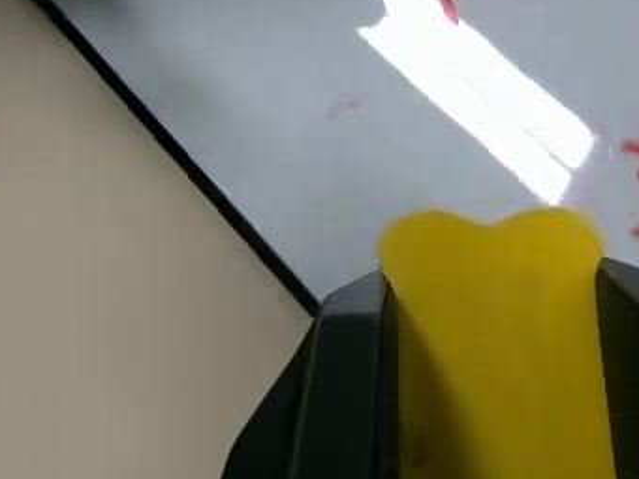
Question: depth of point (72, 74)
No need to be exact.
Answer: 25 centimetres

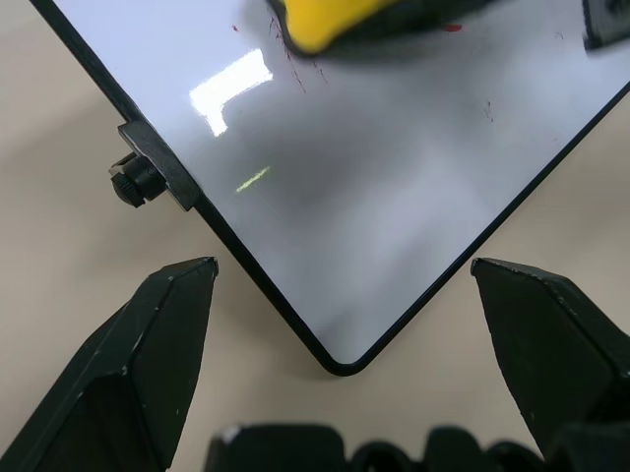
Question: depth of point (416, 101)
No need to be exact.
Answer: 16 centimetres

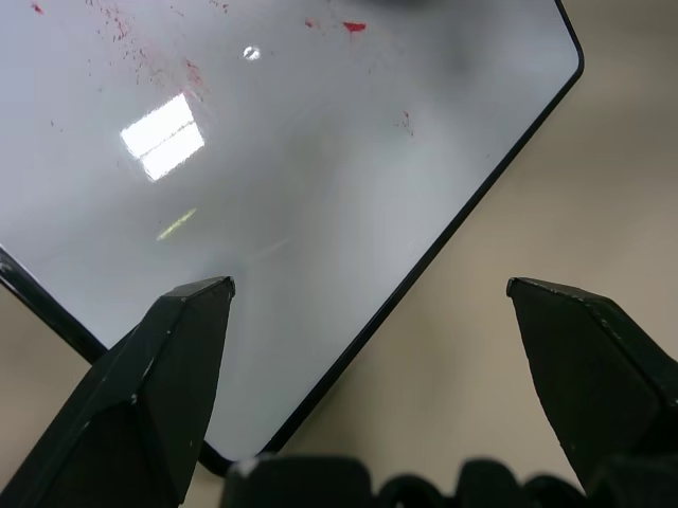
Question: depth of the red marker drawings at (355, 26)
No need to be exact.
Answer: 16 centimetres

